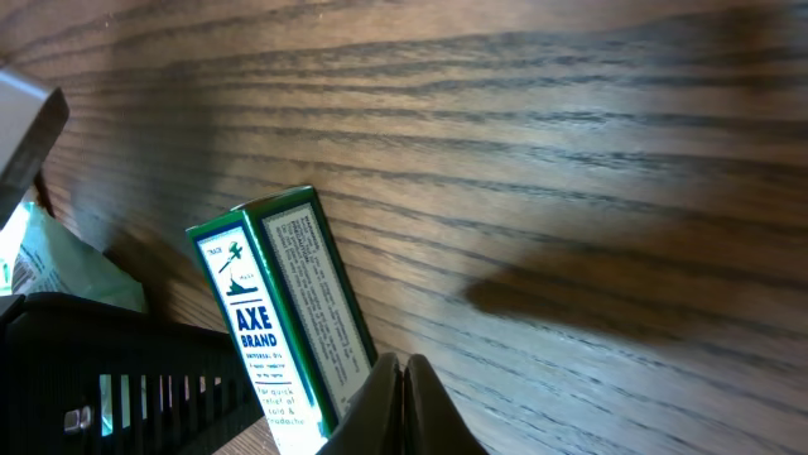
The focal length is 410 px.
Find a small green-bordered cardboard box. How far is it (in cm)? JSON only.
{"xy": [268, 253], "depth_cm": 10.6}
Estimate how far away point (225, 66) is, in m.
0.128
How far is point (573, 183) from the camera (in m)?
0.085
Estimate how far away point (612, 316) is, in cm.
8.8
